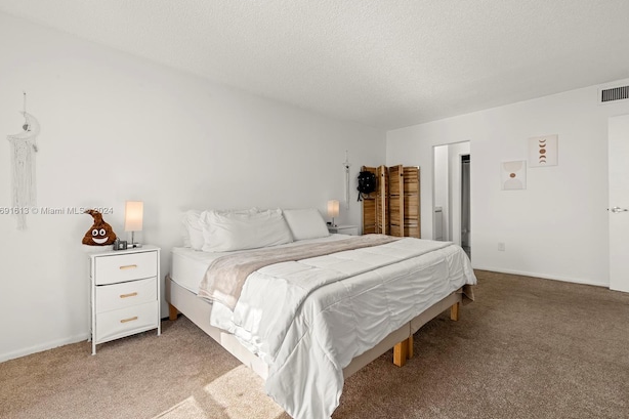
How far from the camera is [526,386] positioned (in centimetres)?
175

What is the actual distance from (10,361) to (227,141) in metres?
2.61

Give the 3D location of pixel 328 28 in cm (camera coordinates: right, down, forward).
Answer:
(11, -147, 235)

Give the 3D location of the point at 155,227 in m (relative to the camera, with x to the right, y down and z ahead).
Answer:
(-1.58, 0.18, 2.83)

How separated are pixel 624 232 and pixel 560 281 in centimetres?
91

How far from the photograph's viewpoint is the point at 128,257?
90.8 inches

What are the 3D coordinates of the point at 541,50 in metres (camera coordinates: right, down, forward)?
(2.14, -1.50, 2.79)

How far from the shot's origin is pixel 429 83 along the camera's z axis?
11.6 feet

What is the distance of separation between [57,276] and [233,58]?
2.43m

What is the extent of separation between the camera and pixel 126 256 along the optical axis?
2296mm

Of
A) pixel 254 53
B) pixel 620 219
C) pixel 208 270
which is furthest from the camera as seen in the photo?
pixel 620 219

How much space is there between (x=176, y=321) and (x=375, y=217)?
382 centimetres

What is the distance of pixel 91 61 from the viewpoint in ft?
8.11

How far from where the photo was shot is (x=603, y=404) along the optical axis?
1602 mm

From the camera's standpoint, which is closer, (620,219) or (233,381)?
(233,381)

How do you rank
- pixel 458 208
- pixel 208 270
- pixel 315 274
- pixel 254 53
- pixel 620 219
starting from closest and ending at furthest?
pixel 315 274 → pixel 208 270 → pixel 254 53 → pixel 620 219 → pixel 458 208

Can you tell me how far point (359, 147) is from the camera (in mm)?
5237

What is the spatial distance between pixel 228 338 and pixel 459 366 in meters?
1.55

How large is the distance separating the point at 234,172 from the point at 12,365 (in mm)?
2416

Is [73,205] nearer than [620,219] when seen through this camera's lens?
Yes

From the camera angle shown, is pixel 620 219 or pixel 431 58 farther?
pixel 620 219

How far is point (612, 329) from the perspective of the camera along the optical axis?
252cm

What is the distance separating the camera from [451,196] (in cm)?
625
